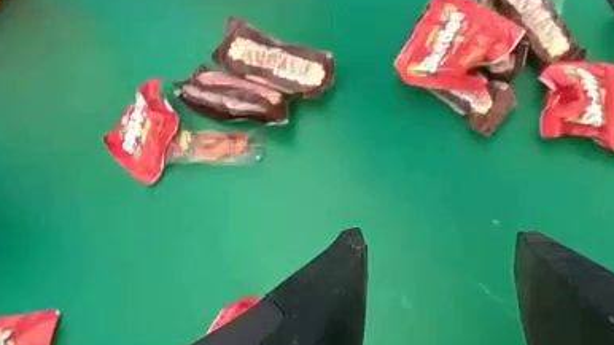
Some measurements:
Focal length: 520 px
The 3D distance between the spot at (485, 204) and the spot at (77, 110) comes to 13.8 inches.
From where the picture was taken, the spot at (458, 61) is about 13.9 inches away.
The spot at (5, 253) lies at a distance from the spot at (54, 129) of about 4.3 inches.
